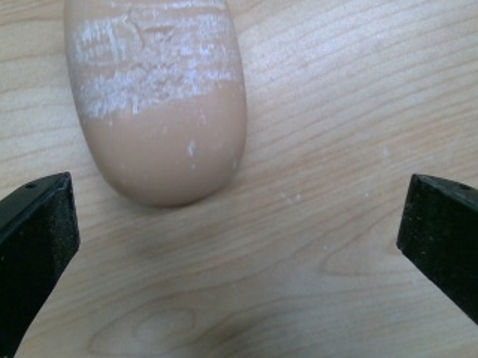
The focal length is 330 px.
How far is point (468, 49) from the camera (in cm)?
12.5
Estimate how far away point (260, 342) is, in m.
0.13
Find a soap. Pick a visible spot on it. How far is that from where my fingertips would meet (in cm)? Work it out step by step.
Where the fingertips would meet: at (232, 184), depth: about 11.2 cm
Soap: at (156, 63), depth: about 9.8 cm
Forward = object depth - fingertip depth = 9.8 - 11.2 = -1.4 cm
Right of the fingertips: about -2.4 cm
Down from the fingertips: about -3.7 cm
Straight-line distance = sqrt(forward^2 + right^2 + down^2) = sqrt((-1.4)^2 + (-2.4)^2 + (-3.7)^2) = 4.6 cm
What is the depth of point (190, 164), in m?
0.10
